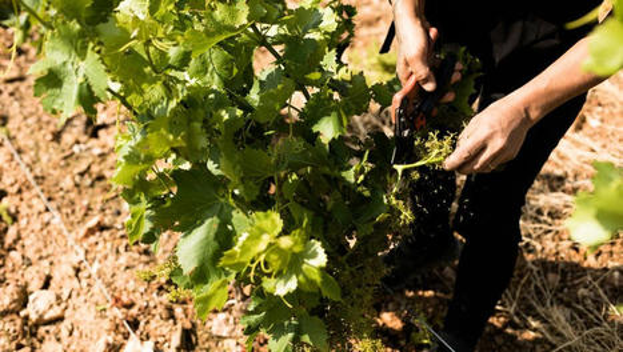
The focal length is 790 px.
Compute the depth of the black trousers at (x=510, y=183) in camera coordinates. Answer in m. Roughly 1.337m from the viewpoint.
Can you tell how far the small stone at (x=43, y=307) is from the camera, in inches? 64.4in or so.
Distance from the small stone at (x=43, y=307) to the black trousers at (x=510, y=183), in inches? Around 38.6in.
